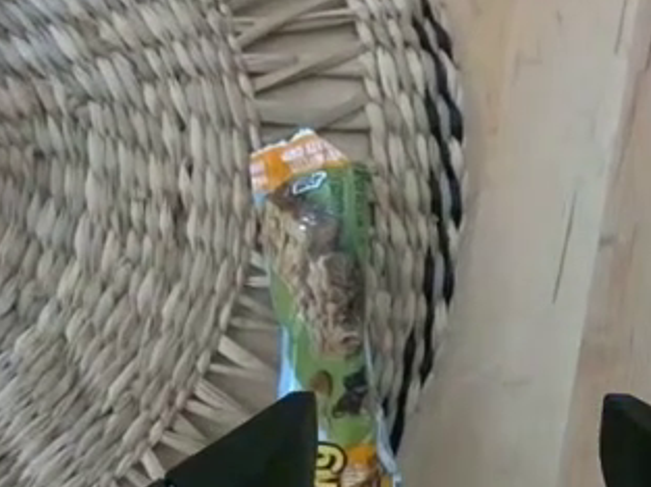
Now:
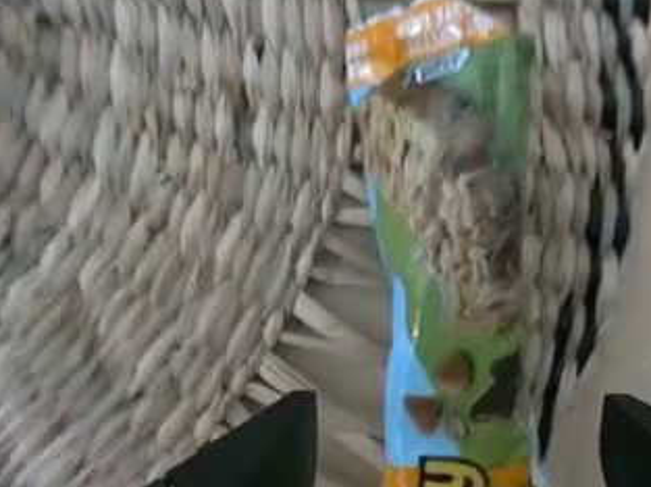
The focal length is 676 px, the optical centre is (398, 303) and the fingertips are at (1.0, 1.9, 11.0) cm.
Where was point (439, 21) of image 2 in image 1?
[308, 152]
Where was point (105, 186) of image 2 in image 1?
[83, 266]
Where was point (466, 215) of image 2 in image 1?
[324, 283]
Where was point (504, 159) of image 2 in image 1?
[348, 246]
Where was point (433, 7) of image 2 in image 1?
[304, 142]
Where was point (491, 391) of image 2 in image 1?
[344, 396]
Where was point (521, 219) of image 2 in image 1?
[365, 283]
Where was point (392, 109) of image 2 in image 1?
[277, 211]
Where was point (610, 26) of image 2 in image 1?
[435, 144]
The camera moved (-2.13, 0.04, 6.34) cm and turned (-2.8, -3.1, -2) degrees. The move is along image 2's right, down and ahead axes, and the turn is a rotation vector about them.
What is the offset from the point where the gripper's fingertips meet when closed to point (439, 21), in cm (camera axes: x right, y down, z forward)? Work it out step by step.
In image 1: (308, 152)
Lens distortion: small
Corrected for the turn = (308, 152) rotated by (2.8, 3.1, 2) degrees = (350, 115)
Parallax in y = 115 − 21 = 94 px
Pixels from centre = 115 − 303 = -188 px
Depth = (focal length × move down − pixels from centre × move ahead) ÷ parallax = (676 × 0.04 − (-188) × 6.34) ÷ 94 = (27.04 − (-1191.92)) ÷ 94 = 1218.96 ÷ 94 = 13.0 cm
Right of the camera = (x − centre x) × depth ÷ focal length = (439 − 398) × 13.0 ÷ 676 = 0.8 cm
Down from the camera = (y − centre y) × depth ÷ focal length = (21 − 303) × 13.0 ÷ 676 = -5.4 cm
Offset = (right, down, depth) − fingertips = (0.8, -5.4, 13.0) − (1.0, 1.9, 11.0) = (-0.2, -7.3, 2.0) cm
If I closed now, would that point be between the fingertips? no
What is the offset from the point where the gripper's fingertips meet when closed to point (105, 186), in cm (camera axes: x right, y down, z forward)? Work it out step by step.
In image 1: (83, 266)
Lens distortion: small
Corrected for the turn = (83, 266) rotated by (2.8, 3.1, 2) degrees = (127, 224)
Parallax in y = 224 − 186 = 38 px
Pixels from centre = 224 − 303 = -79 px
Depth = (focal length × move down − pixels from centre × move ahead) ÷ parallax = (676 × 0.04 − (-79) × 6.34) ÷ 38 = (27.04 − (-500.86)) ÷ 38 = 527.9 ÷ 38 = 13.9 cm
Right of the camera = (x − centre x) × depth ÷ focal length = (105 − 398) × 13.9 ÷ 676 = -6.0 cm
Down from the camera = (y − centre y) × depth ÷ focal length = (186 − 303) × 13.9 ÷ 676 = -2.4 cm
Offset = (right, down, depth) − fingertips = (-6.0, -2.4, 13.9) − (1.0, 1.9, 11.0) = (-7.0, -4.3, 2.9) cm
If I closed now, would that point be between the fingertips? no
